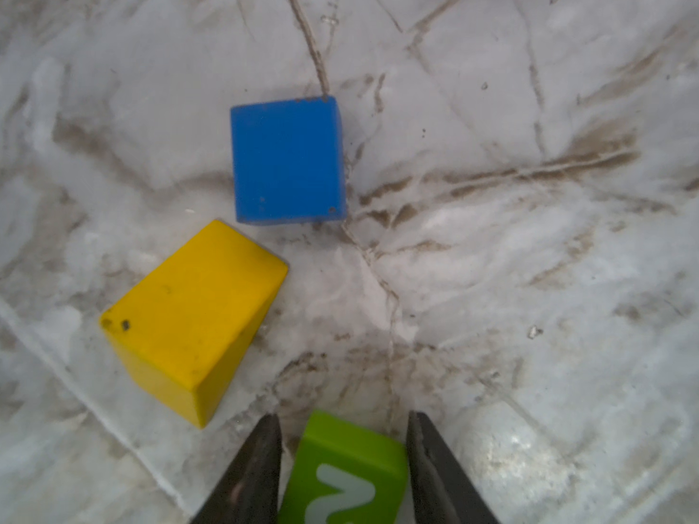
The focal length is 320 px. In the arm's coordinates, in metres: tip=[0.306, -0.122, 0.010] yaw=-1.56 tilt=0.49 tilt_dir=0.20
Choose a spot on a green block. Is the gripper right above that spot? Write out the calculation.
Green block: pixel (342, 467)
Spot straight below the gripper: (345, 440)
Gap right in the image ≈ 0.000 m
Gap up in the image ≈ -0.002 m
Image right, in the arm's axes = (cos(yaw), sin(yaw)) = (cos(-1.56), sin(-1.56)) = (0.011, -1.000)
Image up, in the arm's axes = (-sin(yaw), cos(yaw)) = (1.000, 0.011)
Move = gap right × image right + gap up × image up = 0.000 × (0.011, -1.000) + (-0.002) × (1.000, 0.011) = (-0.002, 0.000) m
New position = tip + move = (0.306, -0.122) + (-0.002, 0.000) = (0.304, -0.122) m
Length of the move = √((-0.002)² + 0.000²) = 0.002 m
Lined up (within 0.02 m)? 0.002 < 0.02, so yes
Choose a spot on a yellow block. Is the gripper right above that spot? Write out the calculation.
Yellow block: pixel (193, 318)
Spot straight below the gripper: (345, 440)
Gap right in the image ≈ -0.039 m
Gap up in the image ≈ 0.034 m
Image right, in the arm's axes = (cos(yaw), sin(yaw)) = (cos(-1.56), sin(-1.56)) = (0.011, -1.000)
Image up, in the arm's axes = (-sin(yaw), cos(yaw)) = (1.000, 0.011)
Move = gap right × image right + gap up × image up = -0.039 × (0.011, -1.000) + 0.034 × (1.000, 0.011) = (0.034, 0.039) m
New position = tip + move = (0.306, -0.122) + (0.034, 0.039) = (0.340, -0.083) m
Length of the move = √(0.034² + 0.039²) = 0.052 m
Lined up (within 0.02 m)? 0.052 ≥ 0.02, so no
